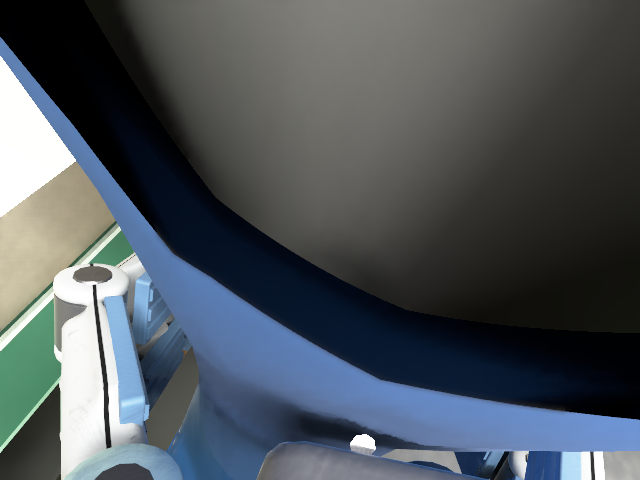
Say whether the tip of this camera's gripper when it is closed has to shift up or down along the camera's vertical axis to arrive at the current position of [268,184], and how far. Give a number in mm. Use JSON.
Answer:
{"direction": "up", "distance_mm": 48}

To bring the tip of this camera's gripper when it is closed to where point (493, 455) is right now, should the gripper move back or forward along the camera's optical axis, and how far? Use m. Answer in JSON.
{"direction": "back", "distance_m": 0.042}

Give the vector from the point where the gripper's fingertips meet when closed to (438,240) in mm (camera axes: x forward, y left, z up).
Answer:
(13, -47, 26)

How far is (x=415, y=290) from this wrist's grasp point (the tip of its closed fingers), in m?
0.05

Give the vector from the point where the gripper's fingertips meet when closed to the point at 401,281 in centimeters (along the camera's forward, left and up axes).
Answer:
(3.8, -3.7, 0.5)

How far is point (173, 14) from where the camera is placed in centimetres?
6.4

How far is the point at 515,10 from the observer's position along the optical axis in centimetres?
11.7

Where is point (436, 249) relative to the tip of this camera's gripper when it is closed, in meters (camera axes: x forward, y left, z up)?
(0.013, -0.046, 0.022)

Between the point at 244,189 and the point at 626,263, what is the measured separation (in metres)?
0.11

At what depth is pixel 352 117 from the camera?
0.15m

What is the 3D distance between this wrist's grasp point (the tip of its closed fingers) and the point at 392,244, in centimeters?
5.8

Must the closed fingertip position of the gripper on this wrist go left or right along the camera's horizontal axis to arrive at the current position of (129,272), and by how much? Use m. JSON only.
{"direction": "left", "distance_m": 0.052}

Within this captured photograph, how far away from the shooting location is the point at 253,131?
120 millimetres

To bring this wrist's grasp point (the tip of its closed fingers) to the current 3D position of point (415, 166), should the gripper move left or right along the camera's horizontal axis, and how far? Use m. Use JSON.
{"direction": "right", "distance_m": 0.037}

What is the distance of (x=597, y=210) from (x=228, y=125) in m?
0.09

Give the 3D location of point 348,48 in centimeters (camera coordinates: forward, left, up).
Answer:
(13.1, -1.0, 6.7)

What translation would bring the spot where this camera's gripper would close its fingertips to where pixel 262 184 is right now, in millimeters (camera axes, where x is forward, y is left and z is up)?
(-3, 26, 47)

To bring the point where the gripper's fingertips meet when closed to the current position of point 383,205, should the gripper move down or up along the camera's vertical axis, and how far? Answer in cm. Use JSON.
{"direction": "up", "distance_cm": 4.3}

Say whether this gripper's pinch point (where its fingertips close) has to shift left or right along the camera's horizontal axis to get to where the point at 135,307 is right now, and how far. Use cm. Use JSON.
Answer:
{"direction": "left", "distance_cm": 4.9}

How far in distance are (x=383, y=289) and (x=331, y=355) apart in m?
0.19
